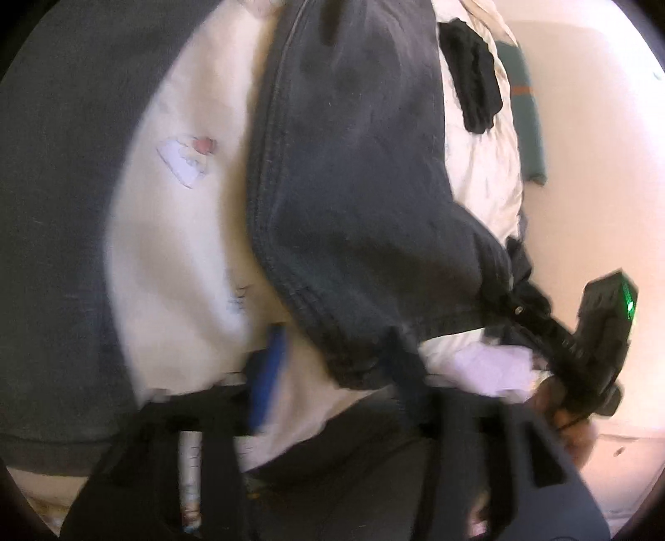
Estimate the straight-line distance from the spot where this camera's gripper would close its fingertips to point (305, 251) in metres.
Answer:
0.047

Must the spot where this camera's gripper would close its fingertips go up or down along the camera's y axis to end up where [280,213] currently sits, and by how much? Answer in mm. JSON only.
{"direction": "up", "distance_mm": 62}

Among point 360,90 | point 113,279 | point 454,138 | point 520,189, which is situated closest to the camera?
point 113,279

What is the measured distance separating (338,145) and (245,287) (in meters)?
0.100

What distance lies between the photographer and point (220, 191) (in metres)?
0.114

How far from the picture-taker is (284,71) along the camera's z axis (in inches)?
4.50

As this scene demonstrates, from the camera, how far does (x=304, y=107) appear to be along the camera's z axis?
0.125 meters

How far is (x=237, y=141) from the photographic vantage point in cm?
11.4

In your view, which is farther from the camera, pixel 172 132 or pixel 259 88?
pixel 259 88

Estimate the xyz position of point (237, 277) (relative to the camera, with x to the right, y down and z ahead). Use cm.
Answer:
(-4.9, 0.6, 12.5)

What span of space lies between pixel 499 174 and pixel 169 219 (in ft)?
2.677

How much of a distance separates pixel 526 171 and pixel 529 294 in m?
0.499

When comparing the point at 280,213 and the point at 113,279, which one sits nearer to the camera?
the point at 113,279

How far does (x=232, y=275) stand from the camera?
12.2cm

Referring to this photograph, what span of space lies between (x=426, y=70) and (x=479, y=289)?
0.241 metres

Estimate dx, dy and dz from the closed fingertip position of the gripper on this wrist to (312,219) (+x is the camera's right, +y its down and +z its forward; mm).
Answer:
(-11, -60, 6)

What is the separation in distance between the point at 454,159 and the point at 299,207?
31.7 cm

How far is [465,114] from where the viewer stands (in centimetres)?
36.5

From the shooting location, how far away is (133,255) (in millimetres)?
85

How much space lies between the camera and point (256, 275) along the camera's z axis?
0.433 feet

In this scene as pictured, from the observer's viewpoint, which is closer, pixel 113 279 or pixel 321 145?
pixel 113 279

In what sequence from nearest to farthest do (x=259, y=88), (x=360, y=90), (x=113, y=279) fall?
(x=113, y=279), (x=259, y=88), (x=360, y=90)

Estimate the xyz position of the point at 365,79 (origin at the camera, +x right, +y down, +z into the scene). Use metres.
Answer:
(0.024, -0.140, 0.154)

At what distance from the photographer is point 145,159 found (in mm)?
85

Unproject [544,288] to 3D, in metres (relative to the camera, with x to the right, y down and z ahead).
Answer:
(0.868, 0.089, 0.789)

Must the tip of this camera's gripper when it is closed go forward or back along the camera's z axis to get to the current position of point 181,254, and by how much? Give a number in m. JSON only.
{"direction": "back", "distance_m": 0.027}

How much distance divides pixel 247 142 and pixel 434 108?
20.5 centimetres
